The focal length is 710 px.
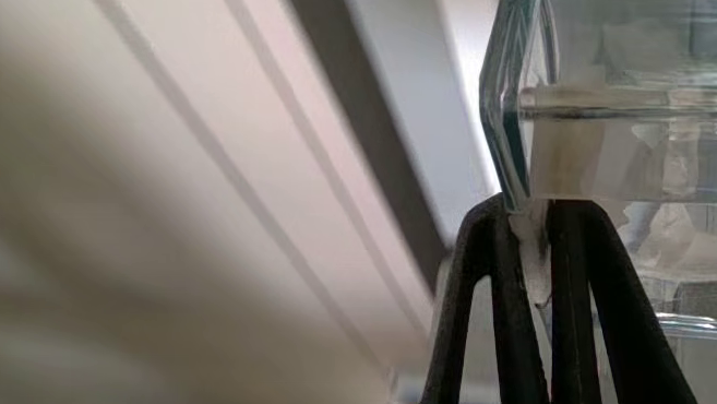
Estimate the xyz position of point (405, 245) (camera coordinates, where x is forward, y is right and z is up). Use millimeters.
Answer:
(386, 26, -23)

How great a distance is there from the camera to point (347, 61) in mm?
274

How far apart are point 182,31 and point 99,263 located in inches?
11.86

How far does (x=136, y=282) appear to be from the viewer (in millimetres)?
554

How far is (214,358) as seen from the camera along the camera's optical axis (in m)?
0.671

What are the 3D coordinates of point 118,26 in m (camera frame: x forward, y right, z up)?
(0.298, -0.092, 0.068)

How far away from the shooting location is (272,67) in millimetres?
288

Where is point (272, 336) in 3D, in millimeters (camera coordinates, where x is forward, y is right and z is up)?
(584, -68, -109)

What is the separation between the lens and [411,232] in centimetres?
37.0

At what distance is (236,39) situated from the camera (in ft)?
0.921

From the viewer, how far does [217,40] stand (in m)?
0.286

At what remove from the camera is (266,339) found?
0.592 m

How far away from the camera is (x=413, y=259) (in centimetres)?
39.7
